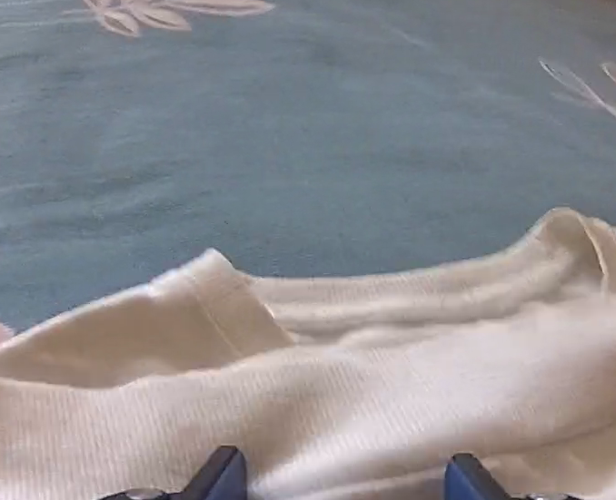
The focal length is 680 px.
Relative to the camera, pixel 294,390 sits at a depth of 175 mm.
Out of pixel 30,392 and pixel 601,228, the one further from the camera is pixel 601,228.
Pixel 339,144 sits 298 mm from the camera.
